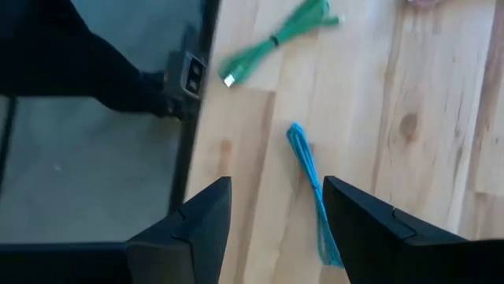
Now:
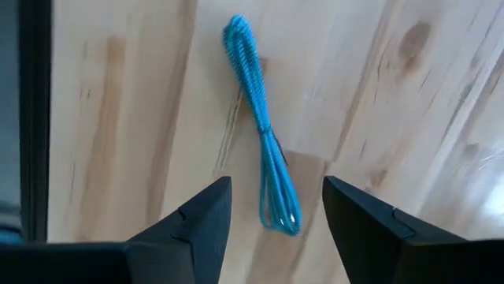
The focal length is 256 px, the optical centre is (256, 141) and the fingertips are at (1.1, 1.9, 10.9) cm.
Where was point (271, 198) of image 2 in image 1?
[325, 238]
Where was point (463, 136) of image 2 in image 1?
[469, 185]
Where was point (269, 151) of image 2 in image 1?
[321, 202]
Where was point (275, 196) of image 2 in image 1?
[327, 235]
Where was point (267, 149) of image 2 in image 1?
[319, 201]
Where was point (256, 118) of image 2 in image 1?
[310, 180]
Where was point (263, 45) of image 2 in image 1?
[311, 136]
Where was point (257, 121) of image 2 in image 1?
[311, 181]
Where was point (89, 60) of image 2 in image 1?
[211, 153]
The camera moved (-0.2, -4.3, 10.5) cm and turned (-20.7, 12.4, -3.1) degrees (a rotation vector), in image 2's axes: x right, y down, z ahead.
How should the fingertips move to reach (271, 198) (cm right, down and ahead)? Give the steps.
Match in image 1: (325, 238)
Lens distortion: small
Corrected for the turn = (325, 238) rotated by (20.7, -12.4, 3.1) degrees = (263, 141)
Parallax in y = 141 - 198 = -57 px
Pixels from centre = 141 - 141 = 0 px
Depth = (focal length * move down - pixels from centre * move ahead) / parallax = (256 * (-4.3) - 0 * 10.5) / (-57) = (-1100.8 - 0) / (-57) = -1100.8 / (-57) = 19.3 cm
Right of the camera = (x - centre x) * depth / focal length = (271 - 256) * 19.3 / 256 = 1.1 cm
Down from the camera = (y - centre y) * depth / focal length = (198 - 141) * 19.3 / 256 = 4.3 cm
Offset = (right, down, depth) - fingertips = (1.1, 4.3, 19.3) - (1.1, 1.9, 10.9) = (0.0, 2.4, 8.4) cm
Between the fingers? no
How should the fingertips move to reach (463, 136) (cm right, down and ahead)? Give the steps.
Match in image 1: (469, 185)
Lens distortion: small
Corrected for the turn = (469, 185) rotated by (20.7, -12.4, 3.1) degrees = (388, 100)
Parallax in x = 388 - 463 = -75 px
Pixels from centre = 388 - 256 = 132 px
Depth = (focal length * move right - pixels from centre * move ahead) / parallax = (256 * (-0.2) - 132 * 10.5) / (-75) = (-51.2 - 1386) / (-75) = -1437.2 / (-75) = 19.2 cm
Right of the camera: about 15.7 cm
Down from the camera: about -0.4 cm
Offset = (right, down, depth) - fingertips = (15.7, -0.4, 19.2) - (1.1, 1.9, 10.9) = (14.6, -2.3, 8.3) cm
Between the fingers? no
